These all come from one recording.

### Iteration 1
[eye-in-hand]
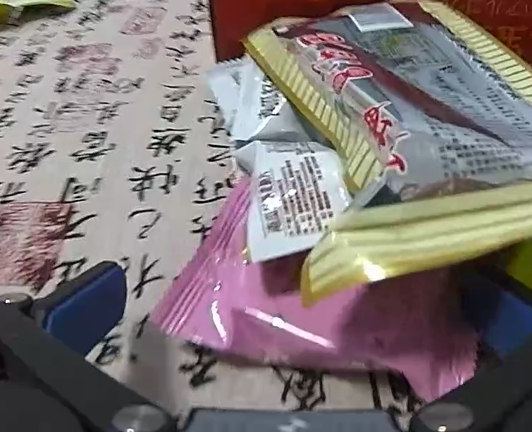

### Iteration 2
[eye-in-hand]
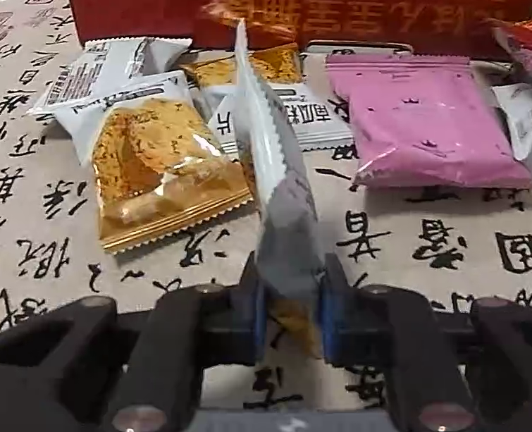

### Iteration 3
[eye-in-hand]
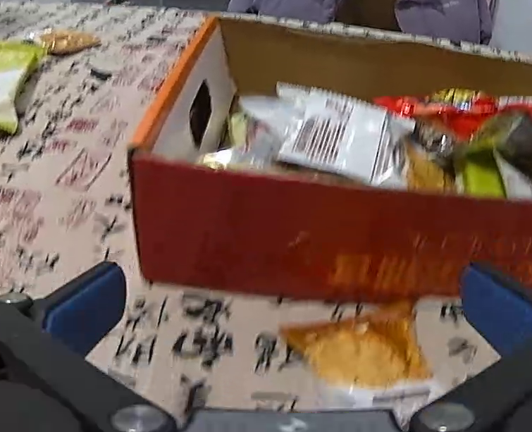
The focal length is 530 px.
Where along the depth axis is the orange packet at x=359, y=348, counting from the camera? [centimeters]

It's about 20.5 cm away.

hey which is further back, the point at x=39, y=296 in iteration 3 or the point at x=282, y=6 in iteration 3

Farther: the point at x=282, y=6 in iteration 3

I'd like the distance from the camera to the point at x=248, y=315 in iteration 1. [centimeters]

Somewhere near 15.1 cm.

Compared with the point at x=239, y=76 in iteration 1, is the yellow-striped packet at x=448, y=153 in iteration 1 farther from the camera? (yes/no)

no

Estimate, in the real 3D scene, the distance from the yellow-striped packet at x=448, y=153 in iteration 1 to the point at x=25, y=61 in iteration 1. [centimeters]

Roughly 29.0 cm.

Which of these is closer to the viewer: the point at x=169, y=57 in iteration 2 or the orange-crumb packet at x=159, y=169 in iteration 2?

Should be the orange-crumb packet at x=159, y=169 in iteration 2.

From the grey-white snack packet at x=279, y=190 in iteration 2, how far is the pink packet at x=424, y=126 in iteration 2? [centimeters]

They're about 11.5 cm apart.

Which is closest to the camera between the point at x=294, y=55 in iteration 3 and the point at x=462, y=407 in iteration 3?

The point at x=462, y=407 in iteration 3 is nearer the lens.

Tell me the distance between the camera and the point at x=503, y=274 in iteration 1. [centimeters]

About 12.0 cm.

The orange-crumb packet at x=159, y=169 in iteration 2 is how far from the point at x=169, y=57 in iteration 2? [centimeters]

roughly 9.1 cm

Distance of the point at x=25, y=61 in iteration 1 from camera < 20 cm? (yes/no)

no

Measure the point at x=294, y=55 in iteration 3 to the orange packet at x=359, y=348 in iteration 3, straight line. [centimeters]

About 26.6 cm, straight-line.

